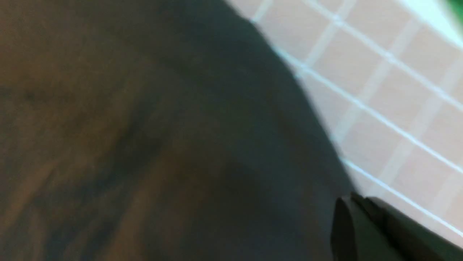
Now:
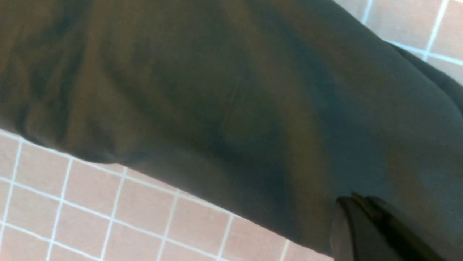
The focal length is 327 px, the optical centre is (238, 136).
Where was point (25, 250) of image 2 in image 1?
out of view
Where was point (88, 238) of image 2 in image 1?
out of view
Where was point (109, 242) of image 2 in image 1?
out of view
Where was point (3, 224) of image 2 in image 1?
out of view
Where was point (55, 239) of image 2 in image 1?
out of view
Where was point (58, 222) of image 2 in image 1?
out of view
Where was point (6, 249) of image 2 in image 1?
out of view
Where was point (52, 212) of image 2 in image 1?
out of view
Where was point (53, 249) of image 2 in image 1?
out of view
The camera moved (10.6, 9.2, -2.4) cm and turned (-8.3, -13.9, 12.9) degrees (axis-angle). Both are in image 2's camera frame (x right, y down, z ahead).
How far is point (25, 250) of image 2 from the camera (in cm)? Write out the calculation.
In image 1: out of view, so can't triangulate
Estimated depth ≈ 28.7 cm
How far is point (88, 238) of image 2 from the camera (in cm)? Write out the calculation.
In image 1: out of view, so can't triangulate
Estimated depth ≈ 27.7 cm
